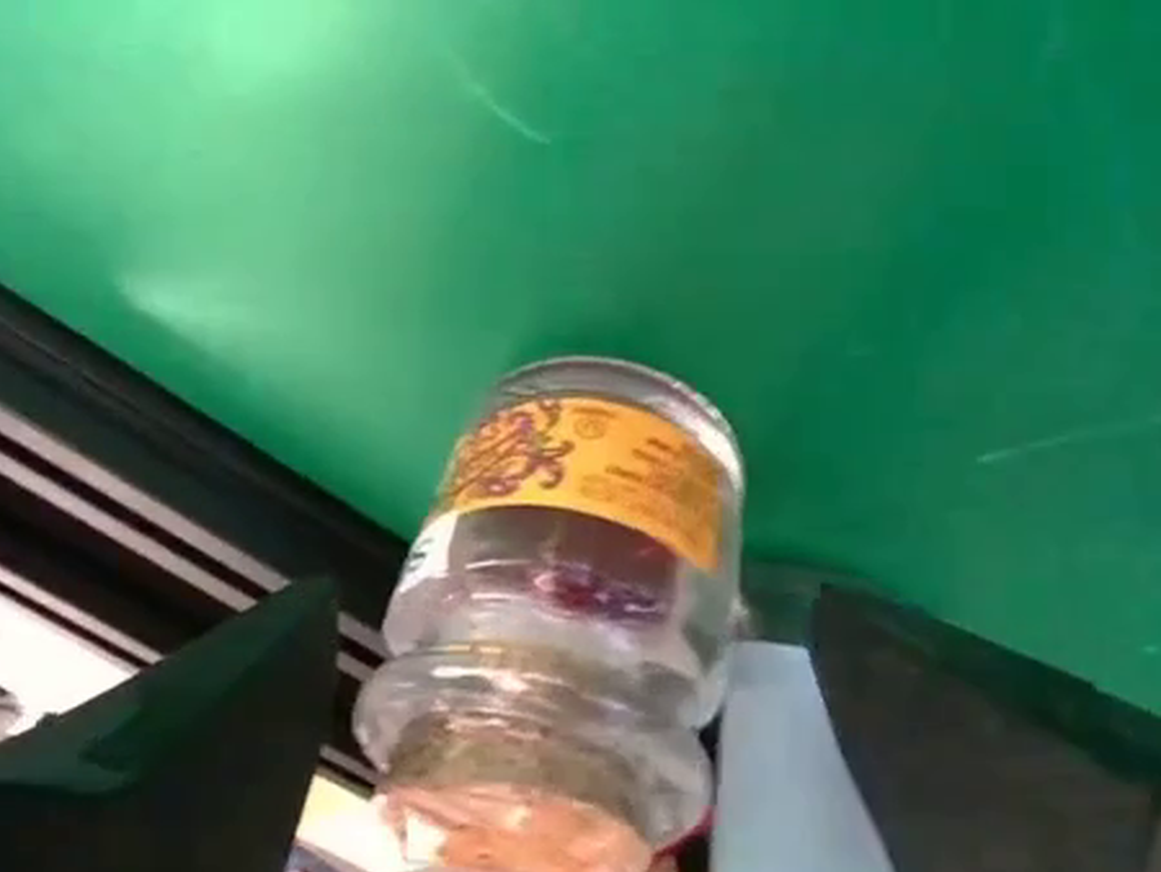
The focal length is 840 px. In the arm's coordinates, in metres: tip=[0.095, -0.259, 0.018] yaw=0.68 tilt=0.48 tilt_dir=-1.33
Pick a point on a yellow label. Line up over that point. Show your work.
Yellow label: pixel (586, 455)
Where the gripper would land: (554, 618)
Offset right in the picture ≈ 0.002 m
Offset up in the picture ≈ 0.026 m
Picture right, in the arm's axes = (cos(yaw), sin(yaw)) = (cos(0.68), sin(0.68)) = (0.778, 0.629)
Picture up, in the arm's axes = (-sin(yaw), cos(yaw)) = (-0.629, 0.778)
Move = offset right × picture right + offset up × picture up = 0.002 × (0.778, 0.629) + 0.026 × (-0.629, 0.778) = (-0.015, 0.021) m
Target = tip + move = (0.095, -0.259) + (-0.015, 0.021) = (0.080, -0.238) m
Distance to move = √((-0.015)² + 0.021²) = 0.026 m
Lined up before the move (within 0.02 m)? 0.026 ≥ 0.02, so no
